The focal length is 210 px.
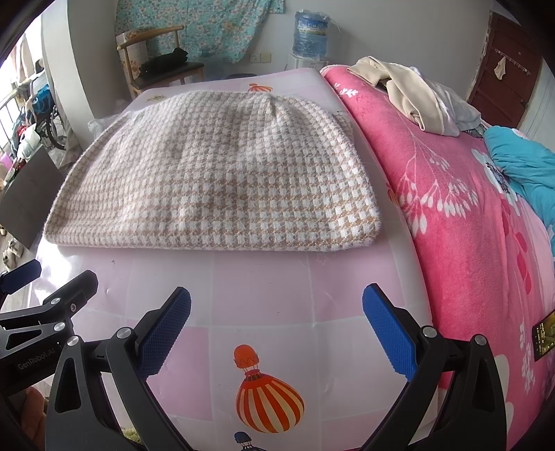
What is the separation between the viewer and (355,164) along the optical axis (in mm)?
235

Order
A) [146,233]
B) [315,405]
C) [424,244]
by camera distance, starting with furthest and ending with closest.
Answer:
[424,244]
[146,233]
[315,405]

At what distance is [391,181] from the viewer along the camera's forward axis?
0.291m

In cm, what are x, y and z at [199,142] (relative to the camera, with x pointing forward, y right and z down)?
(24.1, -9.5, -10.9)

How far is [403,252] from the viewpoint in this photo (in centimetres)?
21.4

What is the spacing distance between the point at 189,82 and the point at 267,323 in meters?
1.710

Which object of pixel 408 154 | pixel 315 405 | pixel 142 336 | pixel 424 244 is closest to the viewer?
pixel 142 336

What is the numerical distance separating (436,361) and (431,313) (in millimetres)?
205

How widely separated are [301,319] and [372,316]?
109mm

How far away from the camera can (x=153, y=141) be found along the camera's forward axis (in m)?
0.240

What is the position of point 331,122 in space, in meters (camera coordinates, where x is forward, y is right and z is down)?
(0.276, 0.082, -0.155)

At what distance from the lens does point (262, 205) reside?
225mm

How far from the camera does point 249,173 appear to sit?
8.95 inches

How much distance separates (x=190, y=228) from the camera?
0.200 metres

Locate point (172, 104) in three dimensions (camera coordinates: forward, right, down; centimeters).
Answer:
(27.5, -16.6, -20.2)

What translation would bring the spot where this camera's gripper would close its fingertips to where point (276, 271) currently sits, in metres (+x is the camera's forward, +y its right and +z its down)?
(0.085, 0.000, 0.006)

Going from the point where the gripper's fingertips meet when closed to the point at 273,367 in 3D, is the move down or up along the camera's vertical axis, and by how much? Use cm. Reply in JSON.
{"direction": "down", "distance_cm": 8.9}

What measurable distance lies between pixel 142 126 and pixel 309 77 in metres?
0.442

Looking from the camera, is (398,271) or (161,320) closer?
(161,320)

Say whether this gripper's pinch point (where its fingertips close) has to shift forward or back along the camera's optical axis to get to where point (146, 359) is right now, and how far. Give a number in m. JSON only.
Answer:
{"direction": "back", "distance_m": 0.073}

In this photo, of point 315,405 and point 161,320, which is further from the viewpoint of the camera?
point 315,405

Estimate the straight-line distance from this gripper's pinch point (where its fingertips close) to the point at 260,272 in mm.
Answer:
85

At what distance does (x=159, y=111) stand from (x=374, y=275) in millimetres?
396

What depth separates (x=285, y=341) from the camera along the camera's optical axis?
0.178m

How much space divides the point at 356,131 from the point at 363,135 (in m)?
0.017

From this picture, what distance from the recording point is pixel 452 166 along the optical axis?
0.942ft

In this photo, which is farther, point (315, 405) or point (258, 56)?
point (258, 56)
